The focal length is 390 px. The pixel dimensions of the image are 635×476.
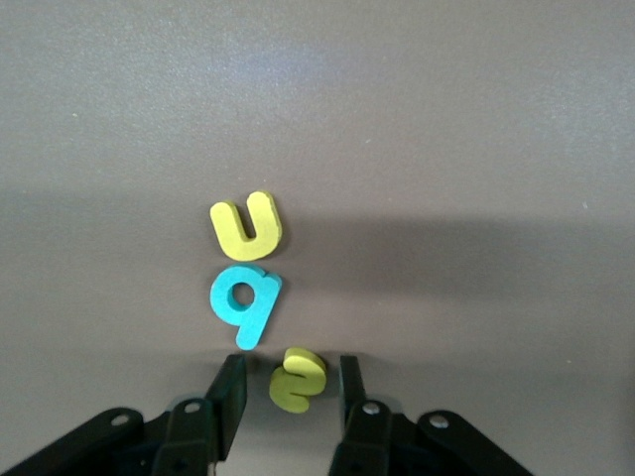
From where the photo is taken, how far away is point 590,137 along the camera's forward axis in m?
0.143

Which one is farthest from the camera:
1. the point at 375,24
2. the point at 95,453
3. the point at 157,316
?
the point at 157,316

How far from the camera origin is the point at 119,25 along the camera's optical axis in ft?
0.451

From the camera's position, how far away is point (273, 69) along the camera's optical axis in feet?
0.459

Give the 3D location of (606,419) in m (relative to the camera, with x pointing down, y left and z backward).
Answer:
(0.078, -0.123, -0.164)

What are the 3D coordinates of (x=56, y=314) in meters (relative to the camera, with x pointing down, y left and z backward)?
(0.031, 0.109, -0.158)

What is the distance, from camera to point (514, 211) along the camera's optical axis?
0.486 ft

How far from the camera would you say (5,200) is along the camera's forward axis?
14.9 centimetres

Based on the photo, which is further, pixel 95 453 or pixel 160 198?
pixel 160 198

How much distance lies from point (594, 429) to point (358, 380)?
11.3cm

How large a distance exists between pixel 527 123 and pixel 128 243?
160 millimetres

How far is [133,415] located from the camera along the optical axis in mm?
113

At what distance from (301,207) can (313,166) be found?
0.054ft

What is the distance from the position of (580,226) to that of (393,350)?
89 mm

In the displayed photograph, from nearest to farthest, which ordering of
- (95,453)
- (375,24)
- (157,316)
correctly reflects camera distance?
1. (95,453)
2. (375,24)
3. (157,316)

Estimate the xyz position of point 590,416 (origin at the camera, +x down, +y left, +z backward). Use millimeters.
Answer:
(76, -116, -163)

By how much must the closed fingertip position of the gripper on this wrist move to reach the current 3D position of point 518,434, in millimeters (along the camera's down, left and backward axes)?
(25, -97, -2)

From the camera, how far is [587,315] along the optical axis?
0.510ft

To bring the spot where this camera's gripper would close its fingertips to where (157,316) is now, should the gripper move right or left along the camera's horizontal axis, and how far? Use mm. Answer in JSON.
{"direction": "left", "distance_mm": 56}

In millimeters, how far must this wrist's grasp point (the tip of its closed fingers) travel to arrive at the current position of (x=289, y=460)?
39

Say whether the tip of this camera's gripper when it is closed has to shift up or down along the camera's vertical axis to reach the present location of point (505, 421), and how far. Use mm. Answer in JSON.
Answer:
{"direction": "down", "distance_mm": 19}

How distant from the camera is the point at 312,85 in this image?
0.462 feet

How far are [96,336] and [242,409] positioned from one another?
0.223 feet

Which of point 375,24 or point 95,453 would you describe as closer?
point 95,453

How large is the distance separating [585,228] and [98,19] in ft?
0.654

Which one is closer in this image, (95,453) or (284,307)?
(95,453)

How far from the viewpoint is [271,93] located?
0.463ft
